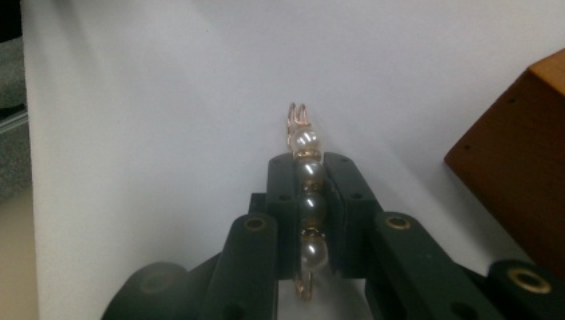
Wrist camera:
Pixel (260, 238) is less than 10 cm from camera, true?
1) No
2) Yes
2

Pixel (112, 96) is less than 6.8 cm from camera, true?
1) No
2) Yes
1

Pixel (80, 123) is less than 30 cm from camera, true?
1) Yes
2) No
1

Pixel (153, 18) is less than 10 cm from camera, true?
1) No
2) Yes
1

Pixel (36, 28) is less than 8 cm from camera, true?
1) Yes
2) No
2

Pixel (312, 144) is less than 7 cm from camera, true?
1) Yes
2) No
2

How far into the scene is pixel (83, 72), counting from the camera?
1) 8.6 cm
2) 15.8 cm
2

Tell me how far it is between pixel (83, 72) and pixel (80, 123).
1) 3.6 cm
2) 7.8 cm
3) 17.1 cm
1

